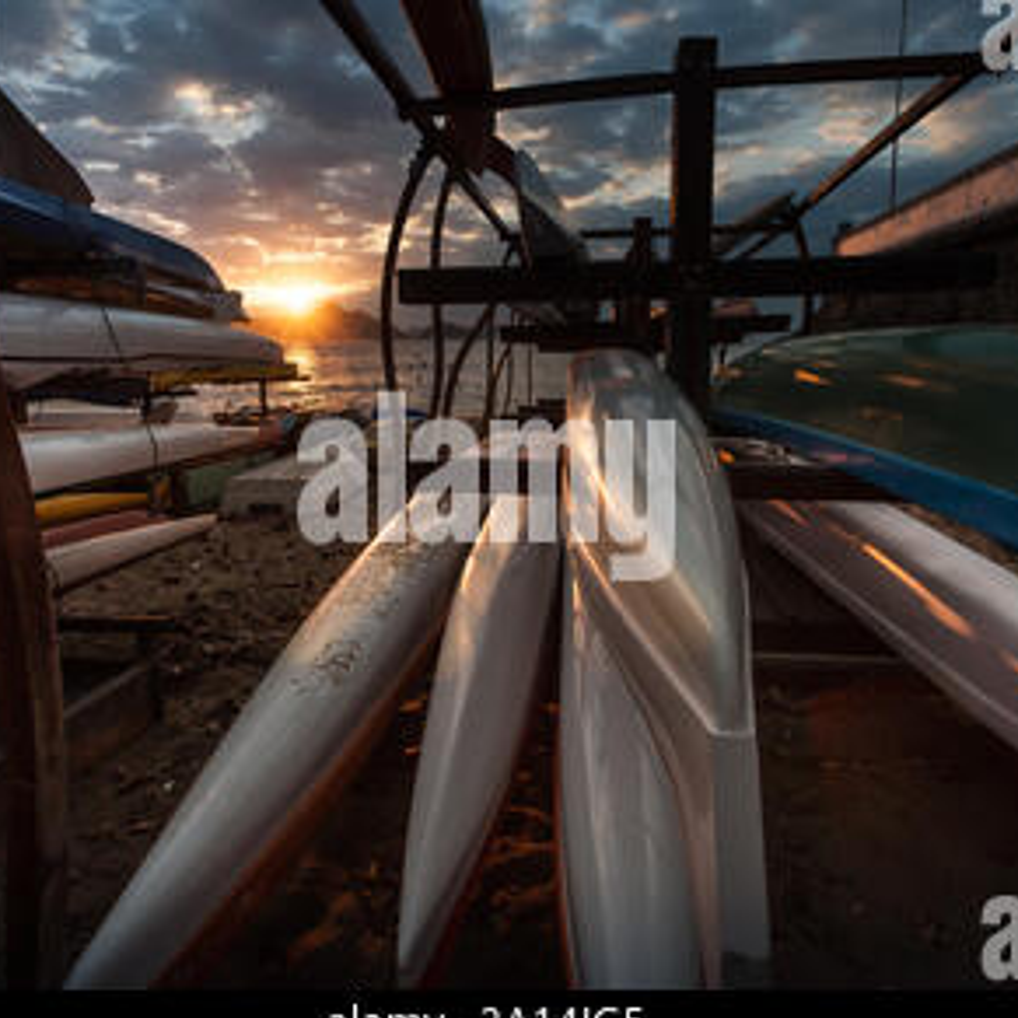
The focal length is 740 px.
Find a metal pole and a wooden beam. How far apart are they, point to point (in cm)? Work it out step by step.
Metal pole: pixel (694, 215), depth ≈ 292.1 cm
Wooden beam: pixel (694, 281), depth ≈ 279.1 cm
Gap in the image plane ≈ 30.6 cm
Depth gap = 292.1 − 279.1 = 13.0 cm
Total distance = √(gap in the image plane² + depth gap²) = √(30.6² + 13.0²) = 33.2 cm
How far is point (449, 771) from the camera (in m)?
1.788
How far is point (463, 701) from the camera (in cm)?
195.5
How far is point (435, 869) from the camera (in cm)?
160.1
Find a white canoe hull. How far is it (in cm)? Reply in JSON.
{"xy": [676, 631], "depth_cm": 166.6}
